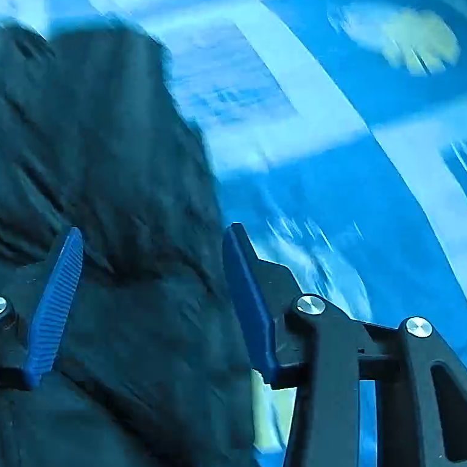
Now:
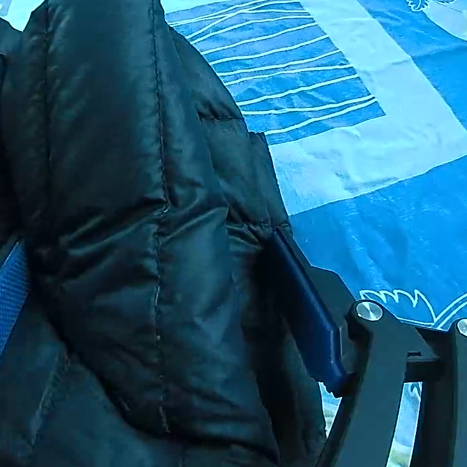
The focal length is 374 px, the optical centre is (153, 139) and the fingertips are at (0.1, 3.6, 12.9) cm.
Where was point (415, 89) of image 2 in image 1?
[320, 87]
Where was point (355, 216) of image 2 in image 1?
[267, 176]
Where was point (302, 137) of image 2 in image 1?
[227, 124]
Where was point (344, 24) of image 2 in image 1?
[270, 41]
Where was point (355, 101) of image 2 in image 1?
[270, 96]
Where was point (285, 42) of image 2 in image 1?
[221, 57]
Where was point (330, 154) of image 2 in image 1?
[250, 138]
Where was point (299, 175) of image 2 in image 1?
[229, 153]
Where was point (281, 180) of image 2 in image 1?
[215, 158]
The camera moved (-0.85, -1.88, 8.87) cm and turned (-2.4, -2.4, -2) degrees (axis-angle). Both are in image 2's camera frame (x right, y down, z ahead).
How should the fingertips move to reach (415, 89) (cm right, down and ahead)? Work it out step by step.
Match in image 1: (320, 87)
Lens distortion: too large to triangulate
Estimated depth ≈ 18.1 cm
Right of the camera ≈ 15.6 cm
Down from the camera ≈ -3.0 cm
From the fingertips = (right, down, depth) − fingertips = (15.6, -3.0, 18.1) − (0.1, 3.6, 12.9) = (15.5, -6.6, 5.2) cm
Between the fingers? no
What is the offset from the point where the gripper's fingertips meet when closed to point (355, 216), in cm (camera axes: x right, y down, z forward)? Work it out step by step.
Match in image 1: (267, 176)
Lens distortion: too large to triangulate
Estimated depth ≈ 14.6 cm
Right of the camera ≈ 9.0 cm
Down from the camera ≈ 3.4 cm
From the fingertips = (right, down, depth) − fingertips = (9.0, 3.4, 14.6) − (0.1, 3.6, 12.9) = (8.9, -0.2, 1.7) cm
Between the fingers? no
